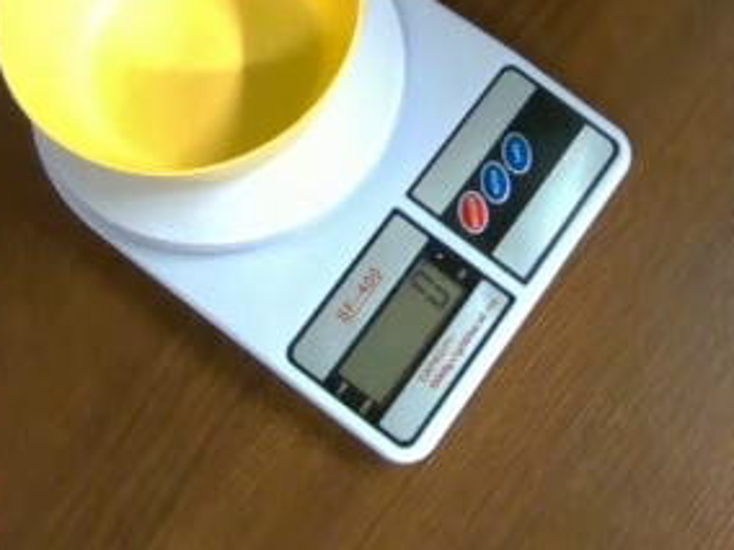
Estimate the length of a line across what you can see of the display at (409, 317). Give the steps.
Actual size ≈ 5.1 cm
Edge pixels: (360, 387), (443, 272)
Size in pixels = √((443 - 360)² + (387 - 272)²) = 142 px
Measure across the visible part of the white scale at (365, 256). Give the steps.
Actual size ≈ 15.1 cm
Edge pixels: (212, 321), (444, 7)
Size in pixels = √((444 - 212)² + (321 - 7)²) = 390 px
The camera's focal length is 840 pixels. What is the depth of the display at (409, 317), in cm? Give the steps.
Distance = focal length × actual size / size in pixels = 840 × 5.1 / 142 = 30.2 cm
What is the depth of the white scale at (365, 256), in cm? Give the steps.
Distance = focal length × actual size / size in pixels = 840 × 15.1 / 390 = 32.5 cm
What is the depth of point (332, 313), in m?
0.30
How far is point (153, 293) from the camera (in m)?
0.33
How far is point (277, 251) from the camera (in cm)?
30.9
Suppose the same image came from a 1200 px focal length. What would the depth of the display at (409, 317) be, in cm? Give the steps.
Distance = focal length × actual size / size in pixels = 1200 × 5.1 / 142 = 43.1 cm
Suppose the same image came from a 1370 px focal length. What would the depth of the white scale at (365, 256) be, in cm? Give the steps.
Distance = focal length × actual size / size in pixels = 1370 × 15.1 / 390 = 53.0 cm
